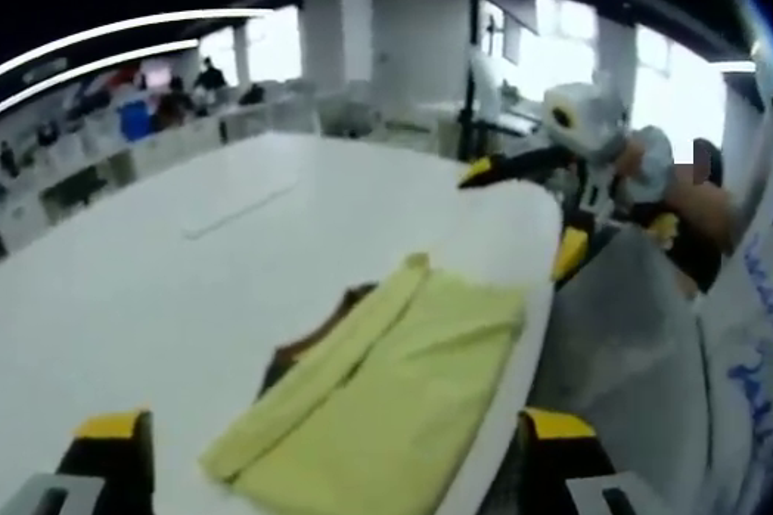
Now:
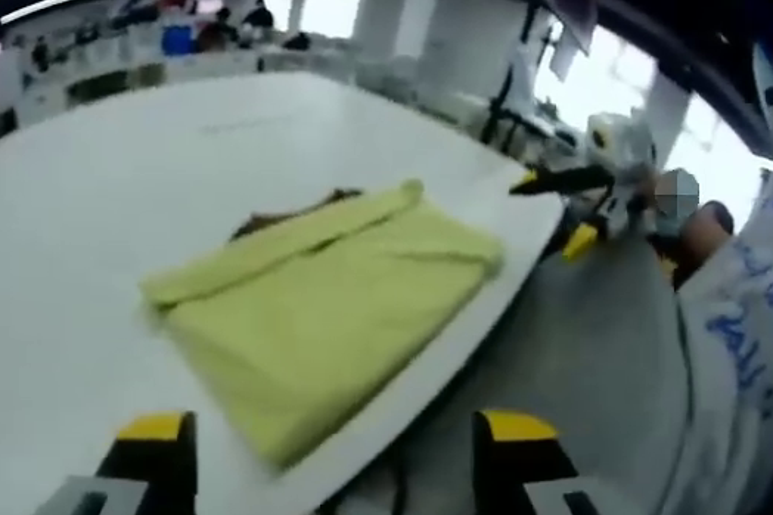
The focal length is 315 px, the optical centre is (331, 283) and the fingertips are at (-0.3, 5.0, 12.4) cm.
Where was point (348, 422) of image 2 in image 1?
out of view
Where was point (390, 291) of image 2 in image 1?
[431, 396]
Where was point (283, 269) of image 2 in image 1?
[325, 406]
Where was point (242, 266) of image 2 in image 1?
[285, 418]
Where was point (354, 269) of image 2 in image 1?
[392, 383]
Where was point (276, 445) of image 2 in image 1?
out of view
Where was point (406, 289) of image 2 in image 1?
[445, 388]
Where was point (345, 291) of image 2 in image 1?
[390, 412]
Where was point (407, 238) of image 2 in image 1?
[432, 323]
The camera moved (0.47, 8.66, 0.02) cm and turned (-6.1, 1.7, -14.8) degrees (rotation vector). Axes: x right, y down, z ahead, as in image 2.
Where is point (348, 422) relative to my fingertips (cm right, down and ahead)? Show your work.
Same point in image 1: out of view, so can't triangulate
Estimated depth ~ 19.5 cm
Right of the camera ~ 1.1 cm
Down from the camera ~ 9.3 cm
From the fingertips = (right, down, depth) - fingertips = (1.1, 9.3, 19.5) - (-0.3, 5.0, 12.4) = (1.4, 4.3, 7.1) cm
Between the fingers? no
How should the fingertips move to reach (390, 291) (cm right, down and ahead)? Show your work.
Same point in image 1: (431, 396)
Lens distortion: too large to triangulate
Estimated depth ~ 27.8 cm
Right of the camera = (x - centre x) * depth / focal length = (390 - 331) * 27.8 / 315 = 5.2 cm
Down from the camera = (y - centre y) * depth / focal length = (291 - 283) * 27.8 / 315 = 0.7 cm
From the fingertips = (right, down, depth) - fingertips = (5.2, 0.7, 27.8) - (-0.3, 5.0, 12.4) = (5.5, -4.3, 15.4) cm
Between the fingers? no
